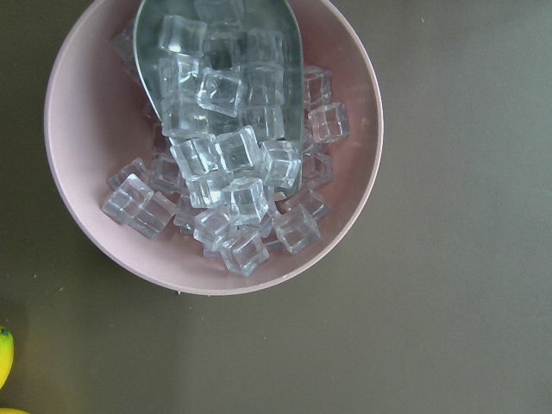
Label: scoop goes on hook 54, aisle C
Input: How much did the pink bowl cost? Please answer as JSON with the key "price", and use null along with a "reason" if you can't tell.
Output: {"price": null, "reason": "The photo doesn't show what the bowl cost."}
Input: Please tell me the depth of point x=398, y=88 as seen from the camera. A rough figure will do.
Output: Around 34 centimeters
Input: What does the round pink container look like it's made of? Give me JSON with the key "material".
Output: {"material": "plastic"}
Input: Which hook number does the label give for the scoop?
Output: The label says the scoop goes on hook 54.
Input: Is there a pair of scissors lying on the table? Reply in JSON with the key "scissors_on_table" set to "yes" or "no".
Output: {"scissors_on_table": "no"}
Input: Estimate the camera's range to the metal scoop located at x=288, y=59. A rough figure will do.
Output: Around 25 centimeters
Input: Tell me if point x=21, y=217 is nearer to the camera than 60 centimeters.
Output: Yes
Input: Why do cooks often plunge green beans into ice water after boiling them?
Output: The ice water stops the cooking quickly, so the beans stay crisp and bright green.
Input: What is the distance between the camera and the pink bowl located at x=78, y=130? A rough figure will do.
Output: Around 26 centimeters
